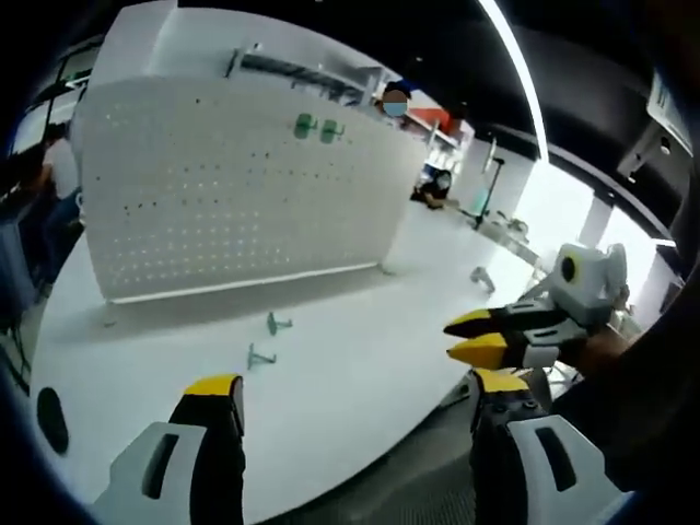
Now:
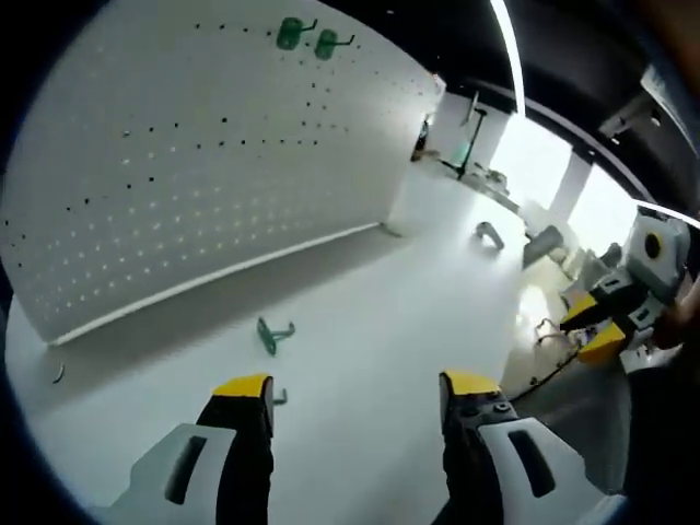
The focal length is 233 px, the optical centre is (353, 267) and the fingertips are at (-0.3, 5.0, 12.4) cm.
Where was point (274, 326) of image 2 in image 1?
[277, 320]
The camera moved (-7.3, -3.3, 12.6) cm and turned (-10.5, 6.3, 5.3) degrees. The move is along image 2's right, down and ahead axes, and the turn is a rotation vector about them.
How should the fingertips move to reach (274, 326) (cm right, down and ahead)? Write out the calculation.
Match in image 1: (277, 320)
Lens distortion: small
Corrected for the turn = (277, 320) rotated by (10.5, -6.3, -5.3) degrees = (253, 286)
Parallax in y = 286 - 326 = -40 px
Pixels from centre = 286 - 267 = 19 px
Depth = (focal length × move down - pixels from centre × move ahead) / parallax = (233 × (-3.3) - 19 × 12.6) / (-40) = (-768.9 - 239.4) / (-40) = -1008.3 / (-40) = 25.2 cm
Right of the camera ≈ -9.1 cm
Down from the camera ≈ 6.8 cm
Offset = (right, down, depth) - fingertips = (-9.1, 6.8, 25.2) - (-0.3, 5.0, 12.4) = (-8.8, 1.8, 12.8) cm
Between the fingers? no
